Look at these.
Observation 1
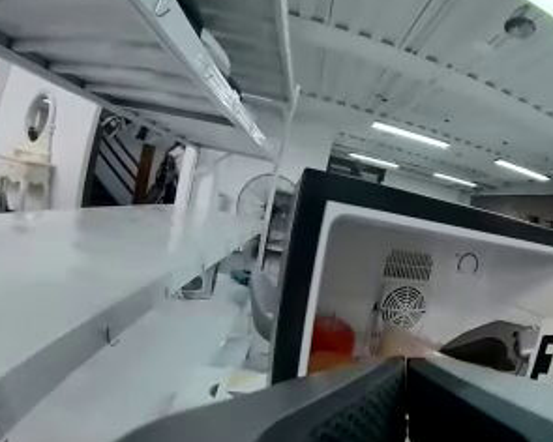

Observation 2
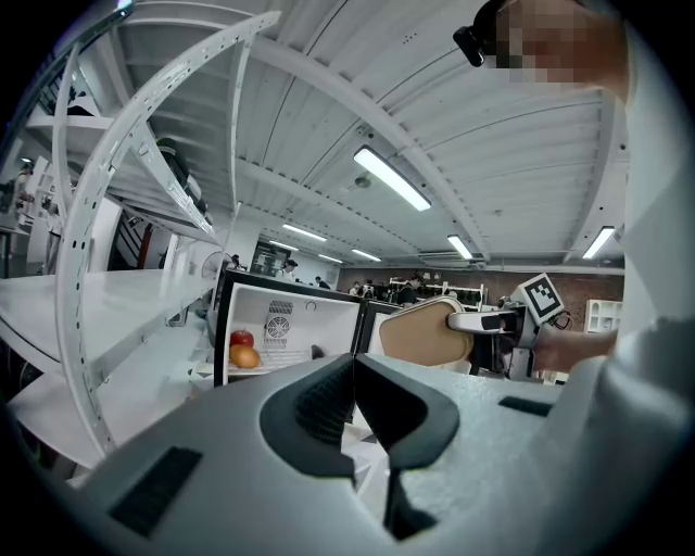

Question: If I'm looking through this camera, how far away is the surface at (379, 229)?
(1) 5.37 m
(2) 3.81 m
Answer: 2

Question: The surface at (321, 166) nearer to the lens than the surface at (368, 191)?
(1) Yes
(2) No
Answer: 1

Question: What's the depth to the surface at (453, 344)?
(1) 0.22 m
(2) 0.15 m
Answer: 1

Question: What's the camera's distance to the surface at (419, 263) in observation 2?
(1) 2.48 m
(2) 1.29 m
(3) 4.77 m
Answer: 3

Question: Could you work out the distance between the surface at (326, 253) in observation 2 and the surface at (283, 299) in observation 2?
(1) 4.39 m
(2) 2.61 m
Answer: 1

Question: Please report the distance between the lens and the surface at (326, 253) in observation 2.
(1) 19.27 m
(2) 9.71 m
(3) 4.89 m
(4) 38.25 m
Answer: 3

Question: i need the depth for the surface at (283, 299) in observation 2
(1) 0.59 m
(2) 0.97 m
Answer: 1

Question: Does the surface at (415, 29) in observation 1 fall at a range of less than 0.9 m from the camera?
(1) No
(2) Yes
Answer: 1

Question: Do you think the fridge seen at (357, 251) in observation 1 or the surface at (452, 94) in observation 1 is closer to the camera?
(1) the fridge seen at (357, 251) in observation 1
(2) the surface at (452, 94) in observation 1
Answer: 1

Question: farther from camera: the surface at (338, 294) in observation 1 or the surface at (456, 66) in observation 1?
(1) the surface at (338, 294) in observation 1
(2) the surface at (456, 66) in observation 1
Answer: 2

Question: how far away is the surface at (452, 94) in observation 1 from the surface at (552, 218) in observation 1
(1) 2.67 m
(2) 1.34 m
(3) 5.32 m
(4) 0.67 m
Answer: 1

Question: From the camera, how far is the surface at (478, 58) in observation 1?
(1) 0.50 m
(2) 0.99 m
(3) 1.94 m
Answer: 3

